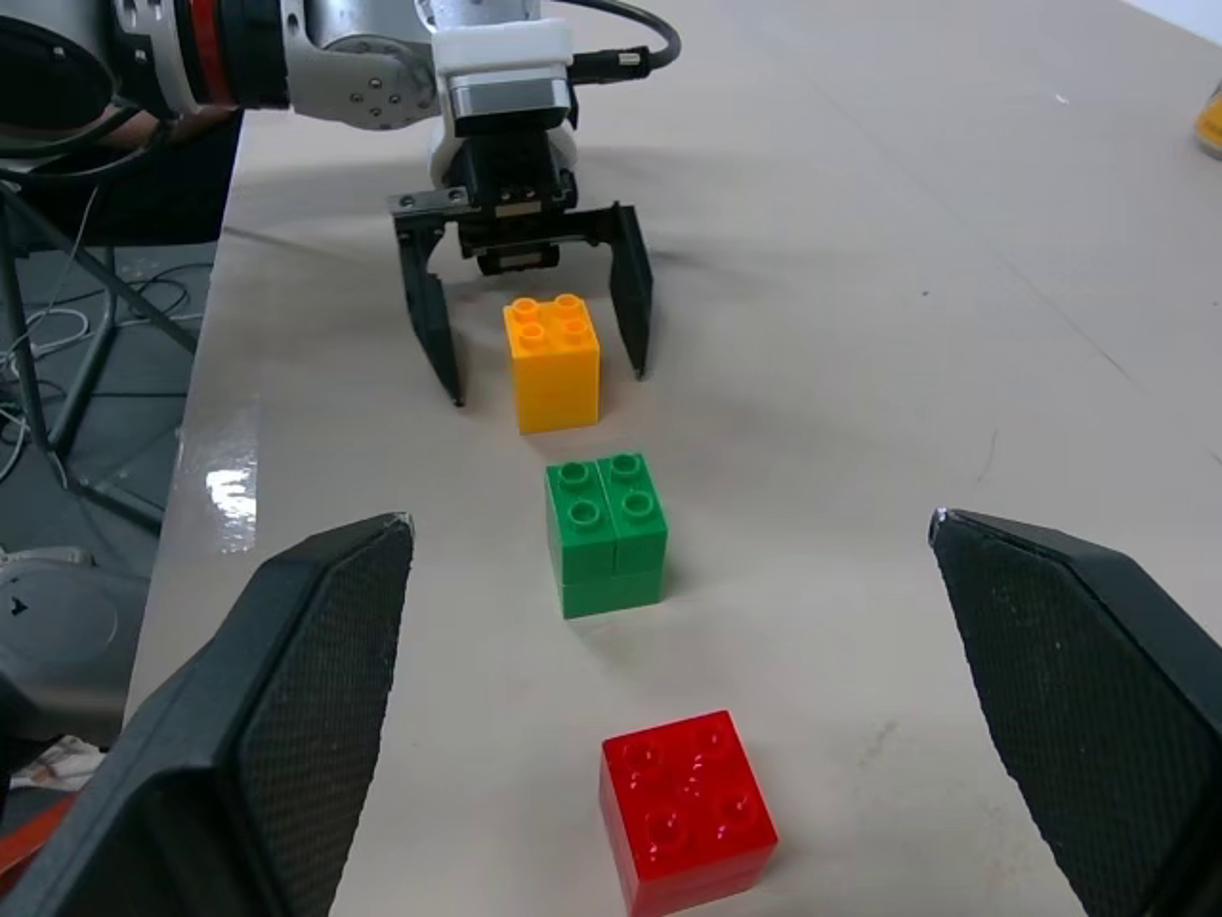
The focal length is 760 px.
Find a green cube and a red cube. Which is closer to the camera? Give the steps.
Green cube: at (606, 533), depth ≈ 21.1 cm
Red cube: at (684, 810), depth ≈ 16.0 cm
Compare the depths: 16.0 < 21.1
Closer: red cube
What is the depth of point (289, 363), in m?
0.310
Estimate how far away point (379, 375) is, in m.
0.306
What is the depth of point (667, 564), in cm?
24.5
